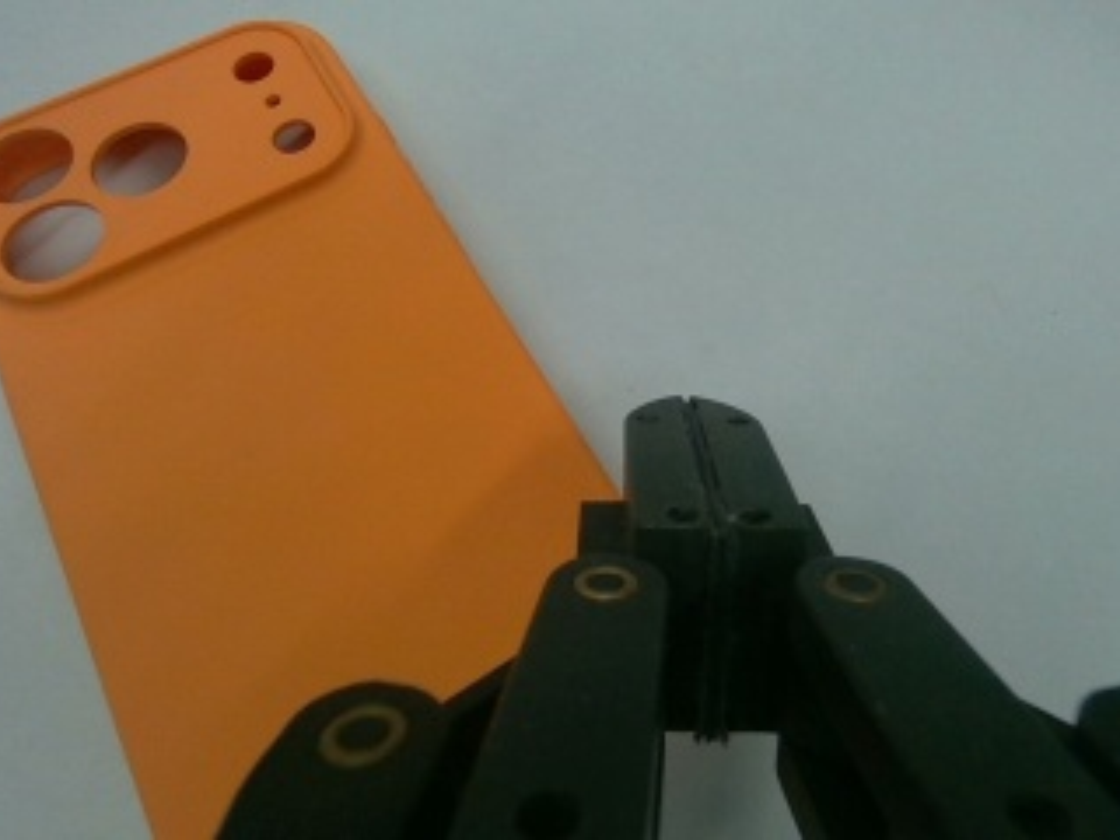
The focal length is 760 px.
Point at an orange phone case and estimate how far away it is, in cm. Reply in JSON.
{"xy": [313, 463], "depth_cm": 11.8}
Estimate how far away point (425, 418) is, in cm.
12.1
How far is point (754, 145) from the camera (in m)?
0.152
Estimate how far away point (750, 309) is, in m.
0.138
